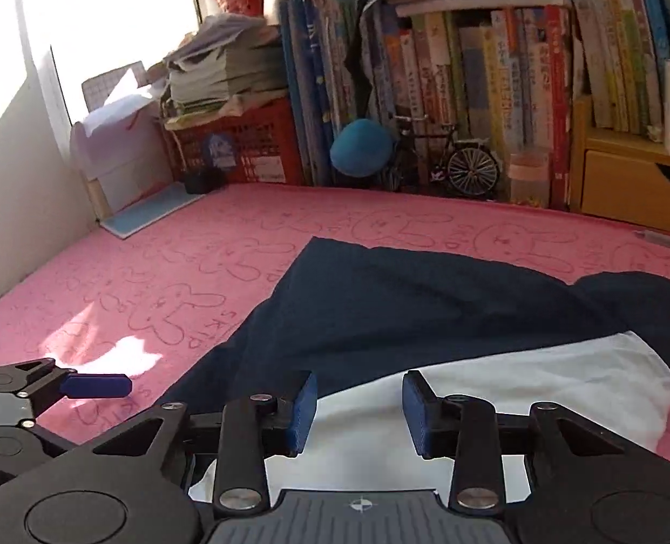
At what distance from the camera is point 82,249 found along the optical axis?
0.60 metres

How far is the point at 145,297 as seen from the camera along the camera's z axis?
40.8 cm

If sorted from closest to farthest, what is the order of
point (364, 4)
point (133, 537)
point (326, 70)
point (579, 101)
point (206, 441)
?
point (133, 537) < point (206, 441) < point (579, 101) < point (364, 4) < point (326, 70)

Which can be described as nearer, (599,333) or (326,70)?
(599,333)

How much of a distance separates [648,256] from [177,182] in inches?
31.68

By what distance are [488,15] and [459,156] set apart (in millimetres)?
180

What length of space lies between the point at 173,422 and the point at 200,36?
0.59 m

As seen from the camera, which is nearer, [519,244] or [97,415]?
[97,415]

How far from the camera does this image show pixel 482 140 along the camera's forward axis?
1.454 feet

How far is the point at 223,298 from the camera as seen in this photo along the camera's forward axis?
1.228ft

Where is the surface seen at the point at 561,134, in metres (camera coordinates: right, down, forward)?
(0.232, -0.146, 0.355)

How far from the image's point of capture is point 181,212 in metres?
0.62

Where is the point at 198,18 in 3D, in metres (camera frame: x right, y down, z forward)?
(-0.327, -0.590, 0.771)

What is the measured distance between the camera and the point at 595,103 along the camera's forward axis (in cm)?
36.3

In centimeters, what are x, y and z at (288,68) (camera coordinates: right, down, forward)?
(-6.6, -27.3, 49.4)

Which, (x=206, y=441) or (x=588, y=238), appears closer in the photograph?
(x=206, y=441)

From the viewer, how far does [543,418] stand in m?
0.08

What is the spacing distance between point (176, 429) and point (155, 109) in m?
0.78

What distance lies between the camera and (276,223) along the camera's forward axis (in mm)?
502

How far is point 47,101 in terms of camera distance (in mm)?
550

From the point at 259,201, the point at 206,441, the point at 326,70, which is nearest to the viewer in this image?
the point at 206,441

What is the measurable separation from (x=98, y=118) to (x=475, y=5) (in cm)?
61.3

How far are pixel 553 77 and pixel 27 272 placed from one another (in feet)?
2.78
